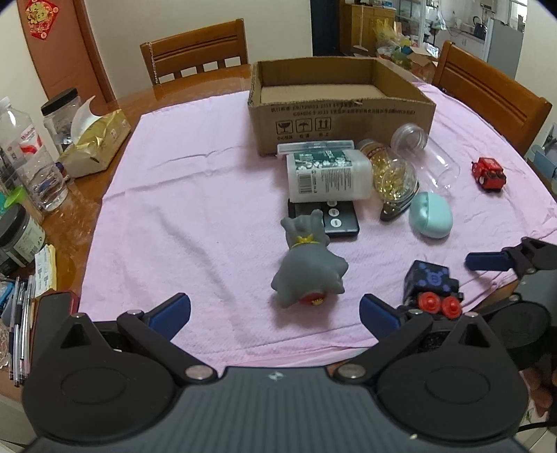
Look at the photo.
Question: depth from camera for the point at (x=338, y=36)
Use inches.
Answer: 122.3

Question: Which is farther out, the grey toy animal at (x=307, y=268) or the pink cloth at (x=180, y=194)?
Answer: pink cloth

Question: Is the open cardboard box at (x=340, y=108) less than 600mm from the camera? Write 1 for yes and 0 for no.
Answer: 1

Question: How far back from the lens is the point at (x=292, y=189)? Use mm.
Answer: 245

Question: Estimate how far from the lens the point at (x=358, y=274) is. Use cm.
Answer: 22.3

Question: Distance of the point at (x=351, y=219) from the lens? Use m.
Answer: 0.251

